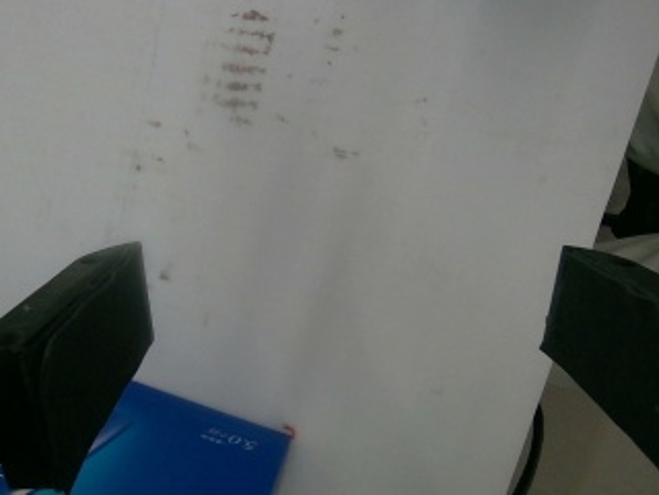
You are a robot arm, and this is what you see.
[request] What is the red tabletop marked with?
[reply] The tabletop is white, with brownish smudges.
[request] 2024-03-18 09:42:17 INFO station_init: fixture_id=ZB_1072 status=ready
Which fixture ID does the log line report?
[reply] The log line reports fixture ID ZB_1072.
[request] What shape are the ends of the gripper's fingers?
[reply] Angular and tapered.
[request] Say how far the box at (194, 450) is from the surface at (42, 36).
[reply] approx 11.6 inches
[request] Depth of the surface at (456, 353) from the viewer?
[reply] 11.3 inches, roughly.
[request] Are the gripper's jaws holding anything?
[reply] No, there is nothing between the jaws.
